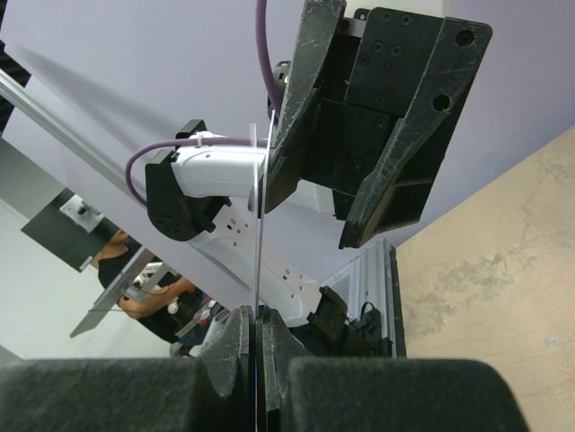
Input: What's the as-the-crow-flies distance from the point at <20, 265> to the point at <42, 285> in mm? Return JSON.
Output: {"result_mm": 249}
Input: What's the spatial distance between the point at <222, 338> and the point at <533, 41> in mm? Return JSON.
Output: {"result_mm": 701}
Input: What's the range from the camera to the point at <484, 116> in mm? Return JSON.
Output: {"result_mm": 674}
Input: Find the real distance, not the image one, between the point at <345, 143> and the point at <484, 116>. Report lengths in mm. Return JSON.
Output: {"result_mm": 548}
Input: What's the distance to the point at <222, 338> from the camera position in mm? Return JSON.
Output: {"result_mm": 101}
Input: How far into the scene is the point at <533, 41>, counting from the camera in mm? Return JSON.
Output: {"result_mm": 608}
